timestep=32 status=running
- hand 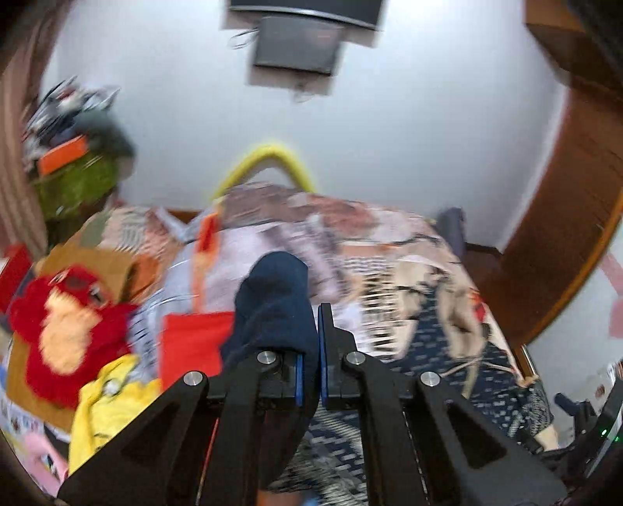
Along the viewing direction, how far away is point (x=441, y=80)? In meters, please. 0.918
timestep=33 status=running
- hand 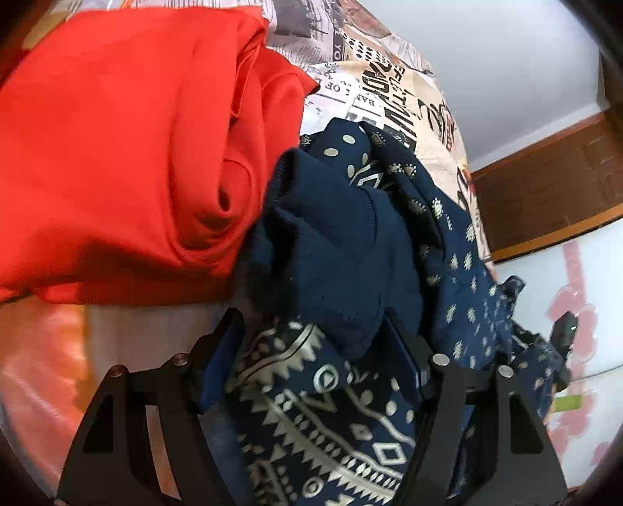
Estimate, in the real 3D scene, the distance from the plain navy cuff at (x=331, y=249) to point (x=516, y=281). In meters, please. 0.376
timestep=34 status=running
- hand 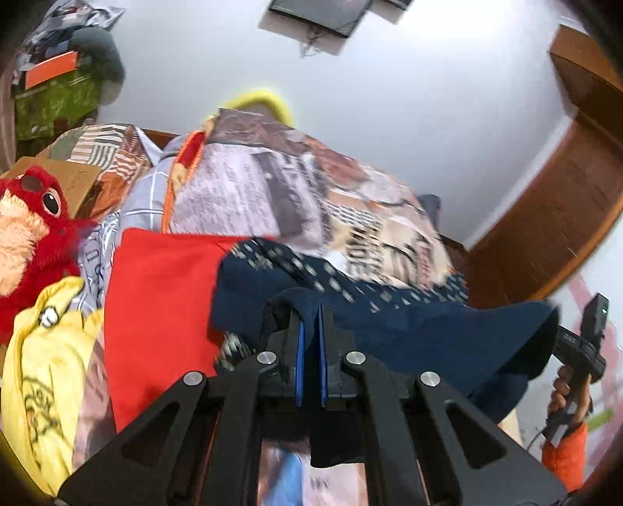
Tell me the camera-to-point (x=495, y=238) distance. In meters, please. 1.667
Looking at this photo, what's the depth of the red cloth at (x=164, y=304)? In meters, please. 0.221
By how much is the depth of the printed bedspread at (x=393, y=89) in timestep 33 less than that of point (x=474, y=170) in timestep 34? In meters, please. 1.109
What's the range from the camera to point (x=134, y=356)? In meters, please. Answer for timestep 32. 0.317
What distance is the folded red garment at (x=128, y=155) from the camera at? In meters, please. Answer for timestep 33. 0.063
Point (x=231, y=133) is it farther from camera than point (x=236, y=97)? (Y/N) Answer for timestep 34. N
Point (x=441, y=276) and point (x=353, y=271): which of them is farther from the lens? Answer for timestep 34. point (x=441, y=276)
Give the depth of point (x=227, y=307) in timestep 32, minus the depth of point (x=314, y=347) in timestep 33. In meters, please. 0.316
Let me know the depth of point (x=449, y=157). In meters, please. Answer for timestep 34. 1.313
